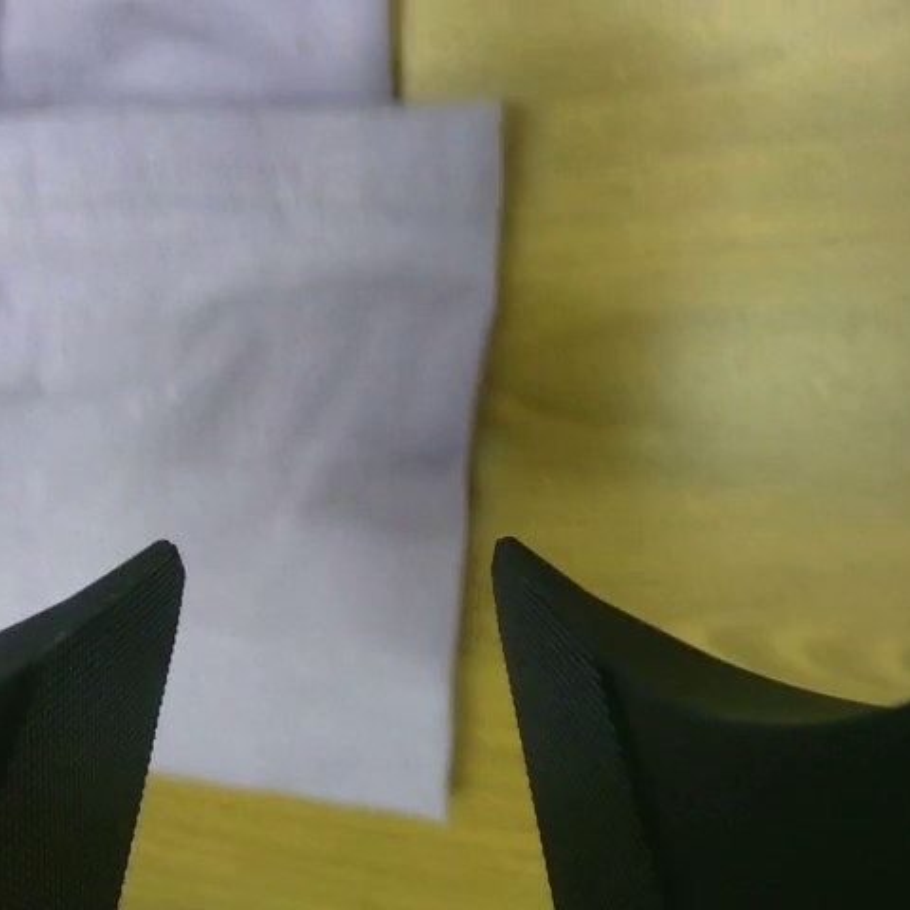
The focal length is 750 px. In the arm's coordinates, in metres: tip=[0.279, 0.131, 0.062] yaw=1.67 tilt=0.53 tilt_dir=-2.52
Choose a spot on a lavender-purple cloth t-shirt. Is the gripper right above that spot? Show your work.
Lavender-purple cloth t-shirt: at (129, 340)
Going straight down, the gripper lands at: (387, 469)
Error right in the picture ≈ -0.067 m
Error up in the picture ≈ 0.029 m
Picture right, in the arm's axes = (cos(yaw), sin(yaw)) = (cos(1.67), sin(1.67)) = (-0.099, 0.995)
Picture up, in the arm's axes = (-sin(yaw), cos(yaw)) = (-0.995, -0.099)
Move = error right · picture right + error up · picture up = -0.067 · (-0.099, 0.995) + 0.029 · (-0.995, -0.099) = (-0.022, -0.070) m
New position = tip + move = (0.279, 0.131) + (-0.022, -0.070) = (0.257, 0.061) m
Length of the move = √((-0.022)² + (-0.070)²) = 0.073 m
Lined up (within 0.02 m)? 0.073 ≥ 0.02, so no
